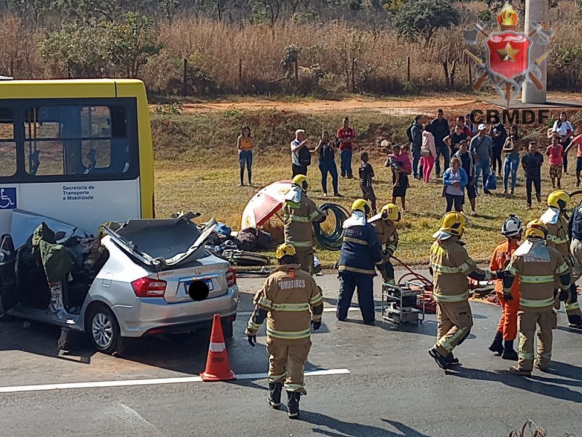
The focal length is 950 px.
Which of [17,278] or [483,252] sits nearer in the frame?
[17,278]

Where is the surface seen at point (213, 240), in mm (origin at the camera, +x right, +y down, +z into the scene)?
(-1018, 291, 12499)

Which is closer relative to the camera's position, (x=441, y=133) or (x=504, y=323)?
(x=504, y=323)

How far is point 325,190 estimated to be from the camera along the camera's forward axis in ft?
72.7

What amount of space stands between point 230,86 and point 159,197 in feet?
56.6

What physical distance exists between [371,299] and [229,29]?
1270 inches

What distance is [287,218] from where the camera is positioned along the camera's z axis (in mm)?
13016

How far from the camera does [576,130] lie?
32.0 metres

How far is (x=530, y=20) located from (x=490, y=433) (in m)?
26.2

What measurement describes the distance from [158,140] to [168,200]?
367 inches

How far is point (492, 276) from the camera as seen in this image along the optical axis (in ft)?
35.2

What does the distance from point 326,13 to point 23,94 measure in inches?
2038

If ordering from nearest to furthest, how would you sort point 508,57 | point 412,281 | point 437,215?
1. point 412,281
2. point 437,215
3. point 508,57

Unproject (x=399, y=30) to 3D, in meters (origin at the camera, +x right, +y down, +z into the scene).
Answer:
(5.21, -9.02, 45.67)

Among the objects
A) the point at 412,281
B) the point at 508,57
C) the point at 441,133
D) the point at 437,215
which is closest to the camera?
the point at 412,281

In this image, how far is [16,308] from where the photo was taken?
1200cm

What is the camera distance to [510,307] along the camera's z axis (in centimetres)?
1082

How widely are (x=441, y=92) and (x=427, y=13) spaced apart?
6.76 meters

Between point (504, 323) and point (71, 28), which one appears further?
point (71, 28)

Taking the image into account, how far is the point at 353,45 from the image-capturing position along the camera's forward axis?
134ft

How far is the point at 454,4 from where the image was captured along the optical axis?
5834cm

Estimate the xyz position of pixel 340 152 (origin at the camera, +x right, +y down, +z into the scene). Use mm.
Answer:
(1251, -1645, 23793)

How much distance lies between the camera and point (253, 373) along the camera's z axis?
10363mm
